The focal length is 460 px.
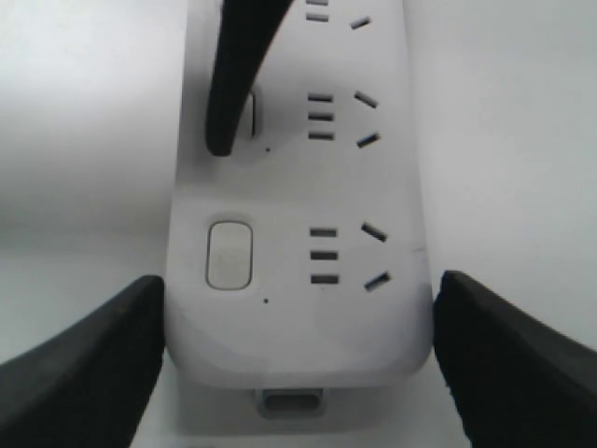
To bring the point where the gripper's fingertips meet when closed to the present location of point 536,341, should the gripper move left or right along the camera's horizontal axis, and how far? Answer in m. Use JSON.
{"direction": "right", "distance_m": 0.041}

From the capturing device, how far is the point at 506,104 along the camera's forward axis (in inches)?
7.22

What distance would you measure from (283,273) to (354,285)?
0.062 feet

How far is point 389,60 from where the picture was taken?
146 millimetres

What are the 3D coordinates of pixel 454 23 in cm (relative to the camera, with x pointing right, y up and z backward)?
(6.6, 7.5, -19.3)

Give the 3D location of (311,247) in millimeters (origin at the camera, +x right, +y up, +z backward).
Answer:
(4, -12, -121)

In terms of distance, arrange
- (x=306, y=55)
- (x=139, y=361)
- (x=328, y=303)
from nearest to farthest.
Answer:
(x=139, y=361)
(x=328, y=303)
(x=306, y=55)

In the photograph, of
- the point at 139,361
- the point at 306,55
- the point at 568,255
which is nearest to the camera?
the point at 139,361

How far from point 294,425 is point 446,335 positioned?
2.73 inches

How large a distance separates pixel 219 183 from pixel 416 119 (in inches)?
3.44

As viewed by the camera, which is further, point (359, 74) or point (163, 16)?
point (163, 16)

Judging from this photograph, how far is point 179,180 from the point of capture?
0.406 ft

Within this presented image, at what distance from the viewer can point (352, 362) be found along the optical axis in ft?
0.37

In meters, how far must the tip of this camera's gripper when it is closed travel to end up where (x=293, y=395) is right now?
0.03

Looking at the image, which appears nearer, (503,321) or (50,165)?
(503,321)

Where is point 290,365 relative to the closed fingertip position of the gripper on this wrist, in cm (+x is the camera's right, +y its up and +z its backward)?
(-0.3, -0.7, 0.9)

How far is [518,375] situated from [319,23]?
0.380 feet

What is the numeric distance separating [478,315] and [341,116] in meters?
0.07

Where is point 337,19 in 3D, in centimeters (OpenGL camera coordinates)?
(1.3, 5.9, -14.8)

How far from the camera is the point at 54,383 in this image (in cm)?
6.8

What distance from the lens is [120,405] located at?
6.1cm

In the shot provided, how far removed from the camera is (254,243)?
120mm

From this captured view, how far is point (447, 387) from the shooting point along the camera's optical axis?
80 millimetres

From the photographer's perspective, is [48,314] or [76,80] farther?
[76,80]

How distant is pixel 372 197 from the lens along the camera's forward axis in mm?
129

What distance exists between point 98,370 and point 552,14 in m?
0.22

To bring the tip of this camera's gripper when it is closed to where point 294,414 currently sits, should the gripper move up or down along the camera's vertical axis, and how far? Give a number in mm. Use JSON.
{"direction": "down", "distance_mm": 28}
